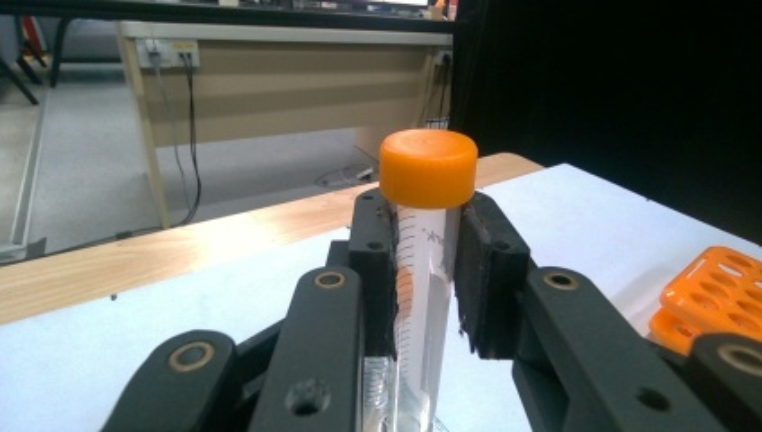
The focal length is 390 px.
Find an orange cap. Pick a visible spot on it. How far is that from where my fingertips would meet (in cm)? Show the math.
Where the fingertips would meet: pixel (415, 223), depth: about 11.2 cm
Orange cap: pixel (426, 175), depth: about 8.6 cm
Forward = object depth - fingertip depth = 8.6 - 11.2 = -2.6 cm
Right of the fingertips: about 0.0 cm
Down from the fingertips: about -1.1 cm
Straight-line distance = sqrt(forward^2 + right^2 + down^2) = sqrt((-2.6)^2 + 0.0^2 + (-1.1)^2) = 2.8 cm
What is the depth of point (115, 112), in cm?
259.6
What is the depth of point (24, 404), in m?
0.207
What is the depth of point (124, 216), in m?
1.541
